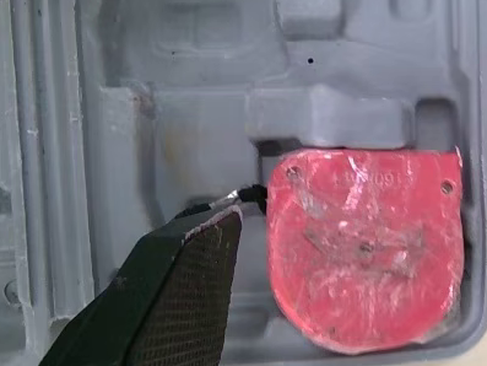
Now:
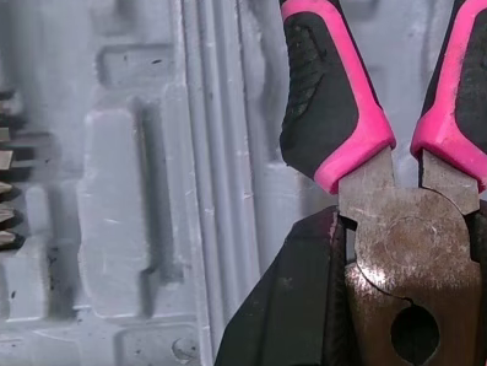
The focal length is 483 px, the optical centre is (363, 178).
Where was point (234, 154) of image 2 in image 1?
[63, 74]
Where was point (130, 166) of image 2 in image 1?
out of view
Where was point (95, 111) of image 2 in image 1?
out of view
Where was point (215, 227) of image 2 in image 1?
[37, 151]
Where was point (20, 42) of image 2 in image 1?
out of view
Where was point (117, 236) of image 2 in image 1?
out of view
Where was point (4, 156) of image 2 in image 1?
out of view
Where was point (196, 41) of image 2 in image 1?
out of view
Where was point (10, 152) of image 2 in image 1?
out of view
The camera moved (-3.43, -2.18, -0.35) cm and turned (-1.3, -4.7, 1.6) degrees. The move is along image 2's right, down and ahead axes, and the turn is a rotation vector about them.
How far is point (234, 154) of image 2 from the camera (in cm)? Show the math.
In image 1: (63, 74)
Lens distortion: small
With the camera's turn undone = (63, 74) rotated by (1.3, 4.7, -1.6) degrees = (111, 75)
Parallax in x = 111 - 234 = -123 px
Pixels from centre = 111 - 363 = -252 px
Depth = (focal length * move right - pixels from centre * move ahead) / parallax = (483 * (-3.43) - (-252) * (-0.35)) / (-123) = (-1656.69 - 88.2) / (-123) = -1744.89 / (-123) = 14.2 cm
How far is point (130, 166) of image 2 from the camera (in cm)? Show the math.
In image 1: out of view, so can't triangulate
Estimated depth ~ 14.1 cm
